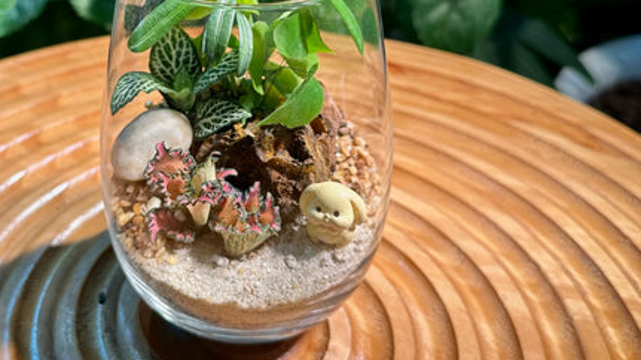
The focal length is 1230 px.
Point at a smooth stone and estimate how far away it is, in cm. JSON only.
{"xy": [147, 140], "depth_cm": 37.8}
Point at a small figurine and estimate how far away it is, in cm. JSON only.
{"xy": [332, 211], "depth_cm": 37.1}
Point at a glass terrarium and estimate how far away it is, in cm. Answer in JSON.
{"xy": [244, 116], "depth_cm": 37.3}
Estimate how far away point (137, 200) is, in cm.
38.6
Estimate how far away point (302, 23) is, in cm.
35.9
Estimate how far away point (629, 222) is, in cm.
45.4
